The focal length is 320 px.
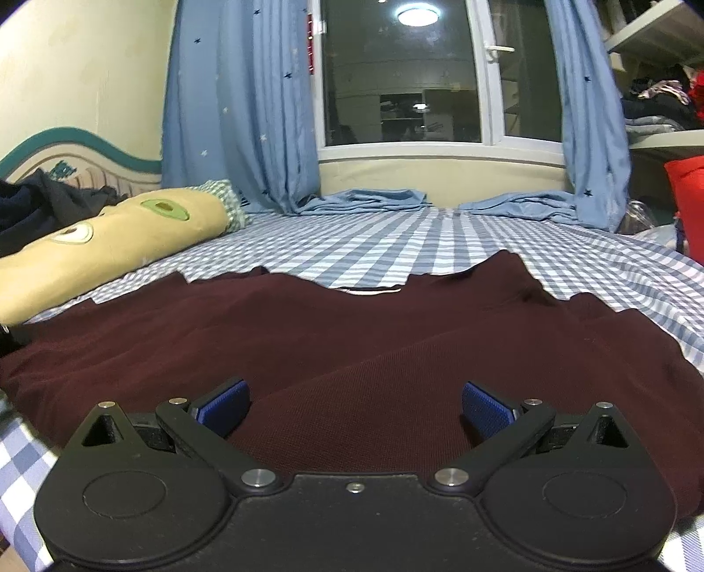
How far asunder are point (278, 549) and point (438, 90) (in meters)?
1.68

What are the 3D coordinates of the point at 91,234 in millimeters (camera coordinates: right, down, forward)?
(-560, -143, 518)

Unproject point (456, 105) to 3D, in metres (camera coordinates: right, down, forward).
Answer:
(0.473, -0.930, 1.301)

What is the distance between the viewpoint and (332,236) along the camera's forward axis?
0.81 meters

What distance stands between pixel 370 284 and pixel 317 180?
3.578 ft

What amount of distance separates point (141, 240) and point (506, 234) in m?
0.89

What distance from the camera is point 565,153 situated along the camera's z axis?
1.02 m

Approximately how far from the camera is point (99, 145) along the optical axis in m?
1.06

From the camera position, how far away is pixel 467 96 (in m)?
1.27

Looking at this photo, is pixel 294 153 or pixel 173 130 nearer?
pixel 294 153

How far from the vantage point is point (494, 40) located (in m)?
1.08

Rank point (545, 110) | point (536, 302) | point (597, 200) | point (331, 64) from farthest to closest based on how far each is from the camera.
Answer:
point (331, 64)
point (545, 110)
point (597, 200)
point (536, 302)

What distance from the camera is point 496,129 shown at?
1254mm

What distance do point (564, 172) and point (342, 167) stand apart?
101.3 centimetres

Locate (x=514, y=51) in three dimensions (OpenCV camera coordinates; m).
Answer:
(0.749, -1.189, 1.078)

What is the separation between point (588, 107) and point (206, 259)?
4.596ft

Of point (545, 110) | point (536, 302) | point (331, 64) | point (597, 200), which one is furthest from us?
point (331, 64)

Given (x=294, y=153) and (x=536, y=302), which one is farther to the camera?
(x=294, y=153)

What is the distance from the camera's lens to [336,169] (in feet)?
4.68

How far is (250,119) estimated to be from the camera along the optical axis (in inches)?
51.60

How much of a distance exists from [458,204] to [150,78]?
5.890 ft

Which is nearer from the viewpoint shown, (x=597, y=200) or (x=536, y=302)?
(x=536, y=302)

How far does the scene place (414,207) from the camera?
1293 mm
